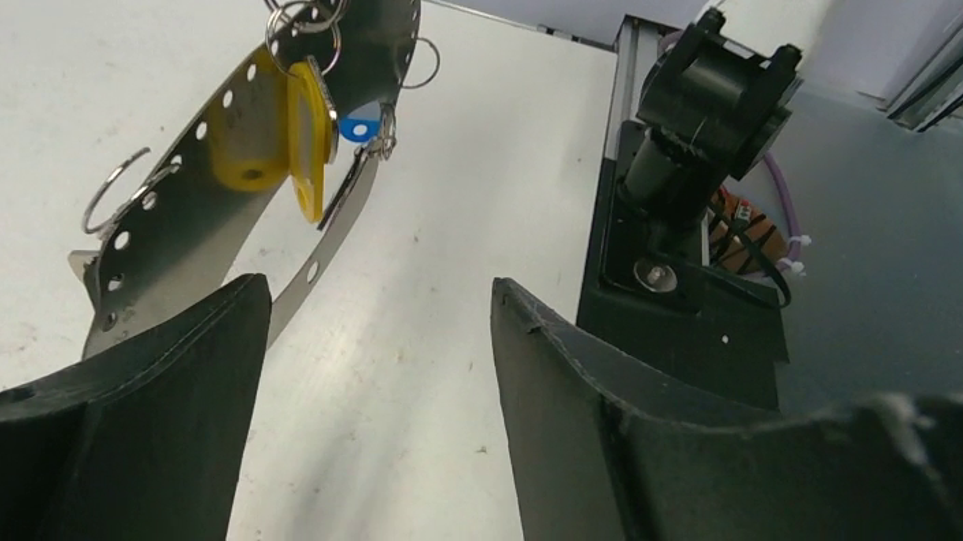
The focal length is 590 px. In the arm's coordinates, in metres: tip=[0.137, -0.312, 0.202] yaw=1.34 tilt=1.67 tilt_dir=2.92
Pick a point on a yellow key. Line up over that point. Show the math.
Yellow key: at (306, 145)
Where the gripper would land: (337, 530)
Offset right in the image ≈ -0.022 m
Offset up in the image ≈ 0.028 m
Image right, in the arm's axes = (cos(yaw), sin(yaw)) = (cos(1.34), sin(1.34)) = (0.229, 0.973)
Image up, in the arm's axes = (-sin(yaw), cos(yaw)) = (-0.973, 0.229)
Move = offset right × image right + offset up × image up = -0.022 × (0.229, 0.973) + 0.028 × (-0.973, 0.229) = (-0.032, -0.015) m
Target = tip + move = (0.137, -0.312) + (-0.032, -0.015) = (0.105, -0.327) m
Distance to move = √((-0.032)² + (-0.015)²) = 0.035 m
Lined up before moving (within 0.02 m)? 0.035 ≥ 0.02, so no
